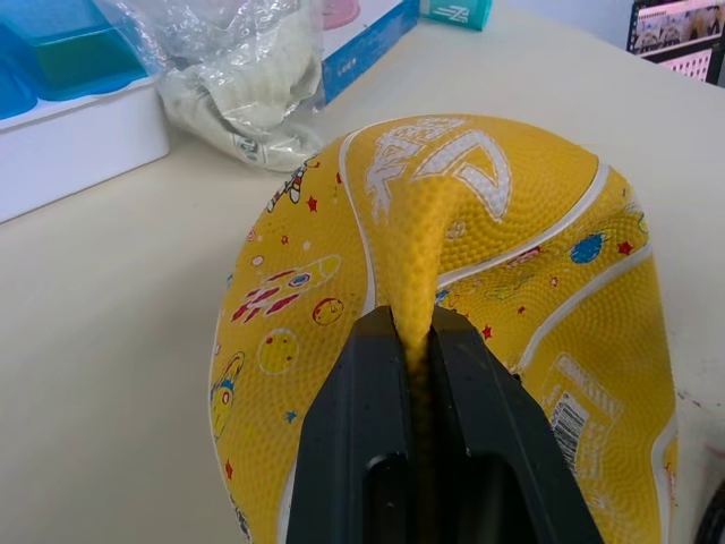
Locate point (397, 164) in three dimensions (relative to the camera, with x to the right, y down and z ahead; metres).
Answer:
(0.008, -0.026, 0.104)

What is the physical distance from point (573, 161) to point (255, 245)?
11.0cm

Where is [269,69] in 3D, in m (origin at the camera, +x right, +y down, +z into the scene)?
(-0.065, -0.140, 0.299)

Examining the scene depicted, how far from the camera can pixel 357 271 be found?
120mm

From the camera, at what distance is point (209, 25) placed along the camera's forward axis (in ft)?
0.891

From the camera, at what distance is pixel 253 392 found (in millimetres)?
117

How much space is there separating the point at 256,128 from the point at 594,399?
26.2 cm

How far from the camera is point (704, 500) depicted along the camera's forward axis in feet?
0.652

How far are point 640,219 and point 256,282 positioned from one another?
0.439ft

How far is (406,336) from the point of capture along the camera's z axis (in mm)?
79

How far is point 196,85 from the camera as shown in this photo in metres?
0.282

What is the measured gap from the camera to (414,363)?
7.8 centimetres

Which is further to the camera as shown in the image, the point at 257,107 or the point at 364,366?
the point at 257,107

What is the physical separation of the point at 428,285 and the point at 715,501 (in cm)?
21.4

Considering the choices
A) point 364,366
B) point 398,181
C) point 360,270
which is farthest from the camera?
point 360,270

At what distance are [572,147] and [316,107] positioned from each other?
268 mm

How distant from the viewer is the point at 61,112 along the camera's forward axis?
0.262 meters

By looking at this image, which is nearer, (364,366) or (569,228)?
(364,366)

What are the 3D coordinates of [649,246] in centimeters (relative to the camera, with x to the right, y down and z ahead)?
(10.0, -1.0, 15.2)

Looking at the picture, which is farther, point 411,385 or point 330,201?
point 330,201

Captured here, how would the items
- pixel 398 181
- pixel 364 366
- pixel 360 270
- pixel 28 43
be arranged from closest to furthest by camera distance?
pixel 364 366 < pixel 398 181 < pixel 360 270 < pixel 28 43

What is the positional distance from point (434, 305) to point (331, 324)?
3.5 centimetres

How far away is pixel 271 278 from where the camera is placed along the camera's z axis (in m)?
0.148
